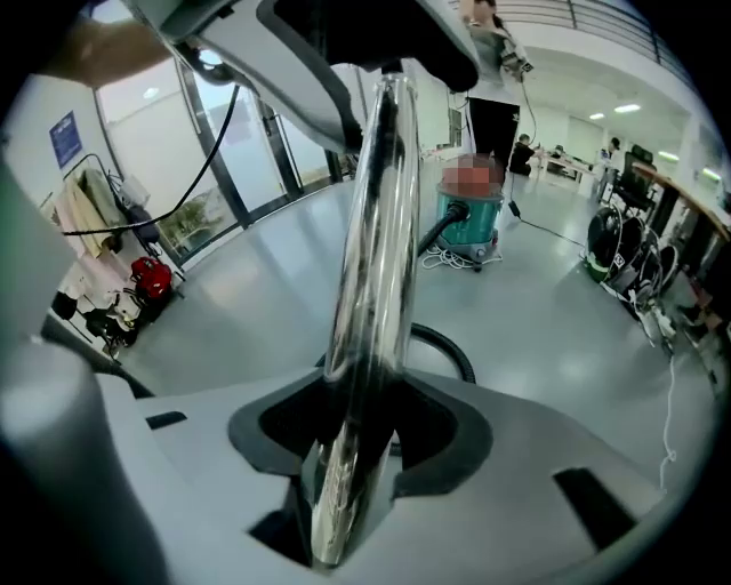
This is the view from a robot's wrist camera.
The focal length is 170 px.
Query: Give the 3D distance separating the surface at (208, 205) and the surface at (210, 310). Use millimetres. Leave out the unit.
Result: 1680
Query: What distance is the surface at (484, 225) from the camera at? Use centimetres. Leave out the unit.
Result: 67.0
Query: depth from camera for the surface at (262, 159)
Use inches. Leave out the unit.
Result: 70.0
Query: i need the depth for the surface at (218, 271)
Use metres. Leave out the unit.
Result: 1.282
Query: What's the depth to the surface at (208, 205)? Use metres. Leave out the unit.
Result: 1.652
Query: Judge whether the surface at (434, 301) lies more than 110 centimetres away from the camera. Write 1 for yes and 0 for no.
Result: 0
